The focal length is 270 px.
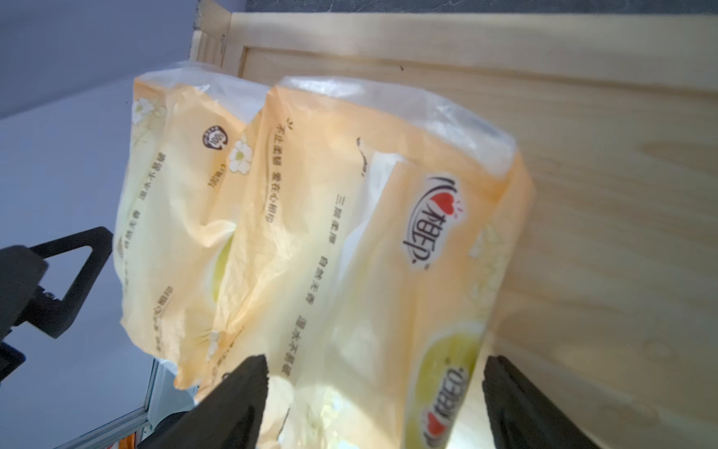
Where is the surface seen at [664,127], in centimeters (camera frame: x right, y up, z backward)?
(8.9, 2.6, -7.5)

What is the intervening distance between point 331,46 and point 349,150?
0.073m

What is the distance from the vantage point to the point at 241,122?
0.119 m

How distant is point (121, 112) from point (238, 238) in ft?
1.701

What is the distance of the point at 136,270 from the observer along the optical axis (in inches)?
4.96

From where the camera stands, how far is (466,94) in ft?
0.338

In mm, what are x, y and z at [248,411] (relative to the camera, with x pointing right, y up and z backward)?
(-35, -56, -90)

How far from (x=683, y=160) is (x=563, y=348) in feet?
0.205

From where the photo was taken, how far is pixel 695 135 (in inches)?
2.81

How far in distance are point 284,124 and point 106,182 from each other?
547 millimetres

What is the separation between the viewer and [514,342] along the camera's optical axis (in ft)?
0.316

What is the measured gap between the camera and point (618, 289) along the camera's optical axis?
0.081 metres

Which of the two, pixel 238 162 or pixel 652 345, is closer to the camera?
pixel 652 345

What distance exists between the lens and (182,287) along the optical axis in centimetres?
11.9

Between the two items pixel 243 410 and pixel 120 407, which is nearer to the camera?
pixel 243 410

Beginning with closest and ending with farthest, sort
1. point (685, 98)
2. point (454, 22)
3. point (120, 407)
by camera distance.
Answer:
point (685, 98) < point (454, 22) < point (120, 407)

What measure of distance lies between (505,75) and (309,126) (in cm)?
7.4

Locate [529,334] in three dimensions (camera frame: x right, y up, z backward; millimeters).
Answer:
(60, -36, -94)

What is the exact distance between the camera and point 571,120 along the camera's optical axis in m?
0.086

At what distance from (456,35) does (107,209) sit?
0.613 m

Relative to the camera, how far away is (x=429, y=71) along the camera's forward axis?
11.0 centimetres

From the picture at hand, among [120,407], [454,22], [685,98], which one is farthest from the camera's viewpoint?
[120,407]

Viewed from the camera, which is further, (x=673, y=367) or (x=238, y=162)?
(x=238, y=162)
